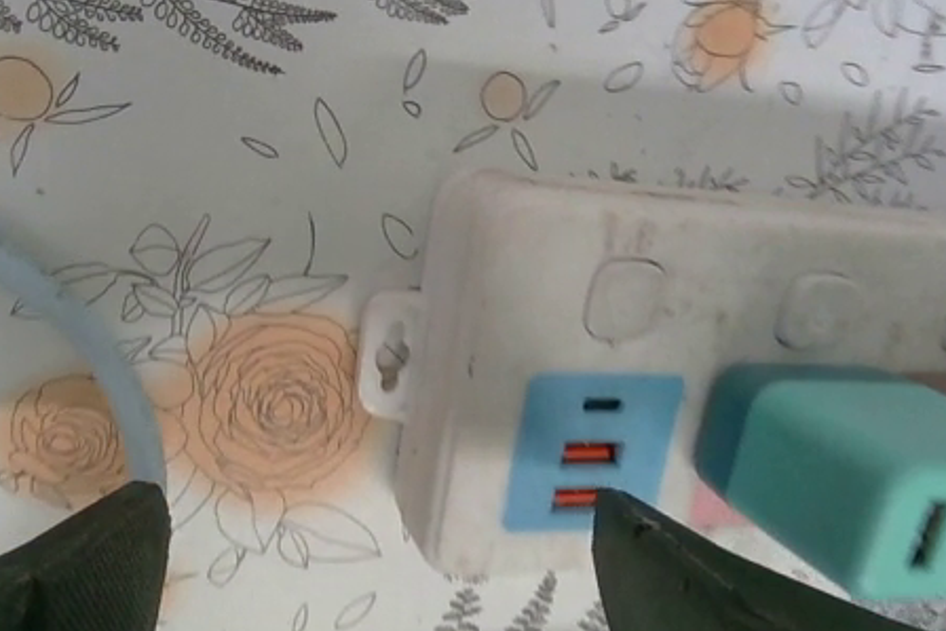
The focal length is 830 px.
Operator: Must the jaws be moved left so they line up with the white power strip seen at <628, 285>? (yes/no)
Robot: No
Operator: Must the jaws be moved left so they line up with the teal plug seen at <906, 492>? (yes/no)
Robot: No
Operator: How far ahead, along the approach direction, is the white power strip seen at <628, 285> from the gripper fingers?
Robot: Roughly 3.2 centimeters
